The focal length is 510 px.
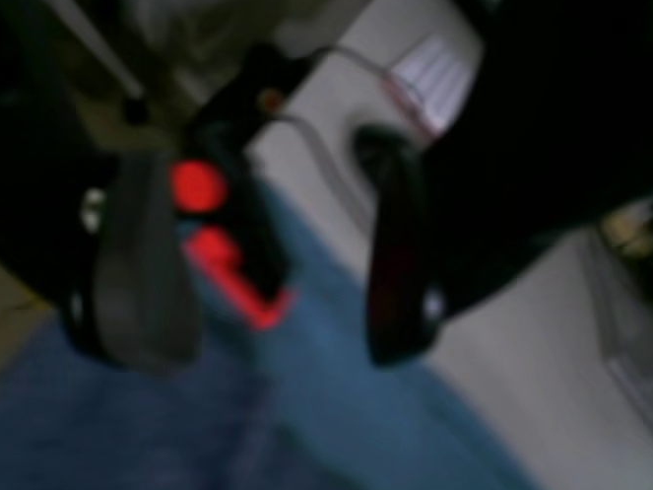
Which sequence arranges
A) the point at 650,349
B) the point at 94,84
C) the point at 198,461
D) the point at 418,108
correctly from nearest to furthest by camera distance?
the point at 198,461 → the point at 418,108 → the point at 650,349 → the point at 94,84

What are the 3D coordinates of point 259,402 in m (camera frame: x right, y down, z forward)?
(-0.029, 0.071, 0.216)

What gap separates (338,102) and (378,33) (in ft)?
0.71

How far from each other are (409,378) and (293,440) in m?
0.12

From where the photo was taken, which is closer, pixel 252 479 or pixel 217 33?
pixel 252 479

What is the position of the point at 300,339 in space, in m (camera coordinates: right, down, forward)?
(-0.012, 0.051, 0.260)

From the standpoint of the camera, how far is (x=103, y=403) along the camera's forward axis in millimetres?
168

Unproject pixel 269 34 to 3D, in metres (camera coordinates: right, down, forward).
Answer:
(-0.178, -0.646, 1.623)

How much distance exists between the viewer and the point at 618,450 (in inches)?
20.87

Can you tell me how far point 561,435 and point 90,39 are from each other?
1309mm

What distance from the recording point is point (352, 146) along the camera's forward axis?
1.387 feet

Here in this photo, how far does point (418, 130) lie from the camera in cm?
55.6

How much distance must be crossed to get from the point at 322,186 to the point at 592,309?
0.54m

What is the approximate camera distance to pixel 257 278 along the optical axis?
0.22m

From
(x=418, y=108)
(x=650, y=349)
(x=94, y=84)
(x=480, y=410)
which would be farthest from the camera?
(x=94, y=84)

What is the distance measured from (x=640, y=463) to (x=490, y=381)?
0.855 feet

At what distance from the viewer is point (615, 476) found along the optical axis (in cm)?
49.1

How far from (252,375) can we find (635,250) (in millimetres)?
1021

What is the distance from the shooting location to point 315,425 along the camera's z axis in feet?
0.78

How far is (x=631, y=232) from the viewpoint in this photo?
40.42 inches

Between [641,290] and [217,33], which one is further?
[217,33]

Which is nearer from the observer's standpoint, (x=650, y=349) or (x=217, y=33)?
(x=650, y=349)

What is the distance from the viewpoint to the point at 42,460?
0.15 m
